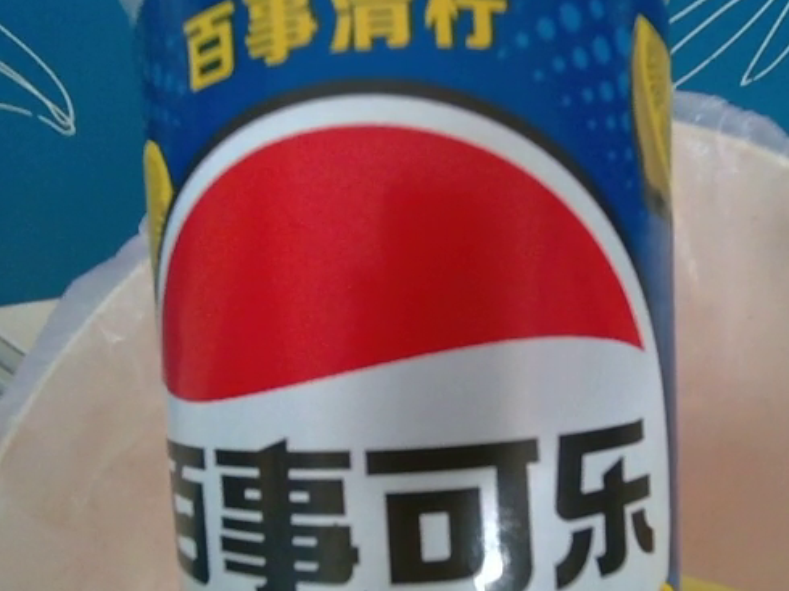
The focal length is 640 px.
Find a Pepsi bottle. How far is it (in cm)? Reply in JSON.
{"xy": [421, 390], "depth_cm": 5.3}
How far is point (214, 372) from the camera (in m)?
0.056
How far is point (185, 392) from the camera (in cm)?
5.9
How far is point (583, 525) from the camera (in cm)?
5.6
